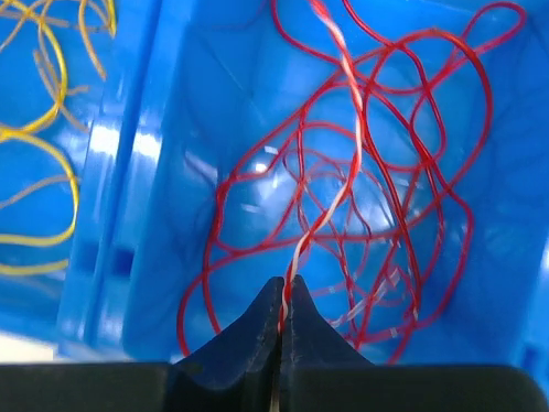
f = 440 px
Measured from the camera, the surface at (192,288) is 0.22 meters away.
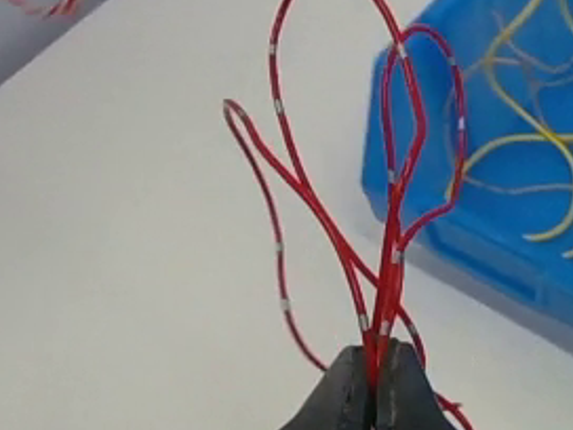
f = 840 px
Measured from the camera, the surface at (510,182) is 0.46 meters away.
